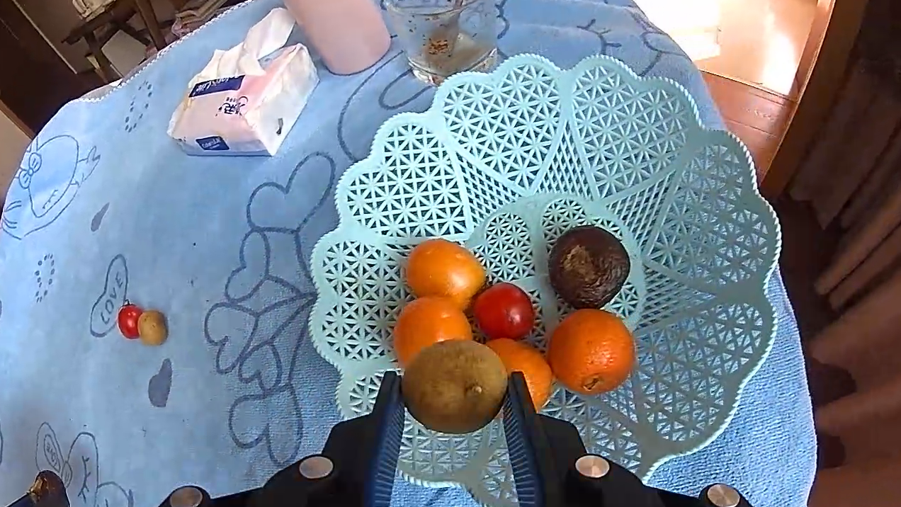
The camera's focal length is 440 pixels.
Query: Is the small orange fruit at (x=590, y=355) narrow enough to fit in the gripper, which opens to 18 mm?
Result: no
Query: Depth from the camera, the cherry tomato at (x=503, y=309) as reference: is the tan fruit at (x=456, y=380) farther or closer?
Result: closer
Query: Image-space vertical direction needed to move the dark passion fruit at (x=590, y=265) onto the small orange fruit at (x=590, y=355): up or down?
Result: down
